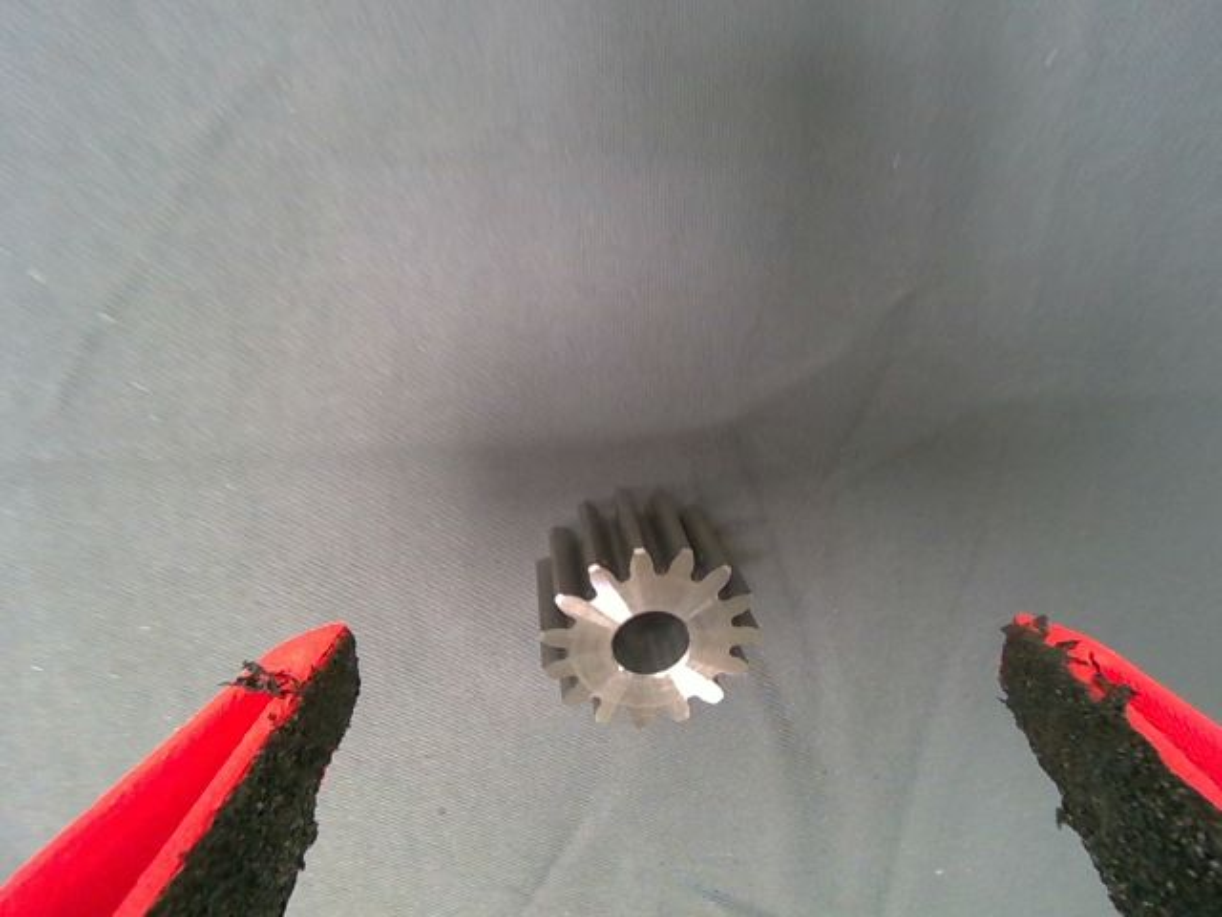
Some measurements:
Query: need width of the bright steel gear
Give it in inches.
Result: 1.6 inches.
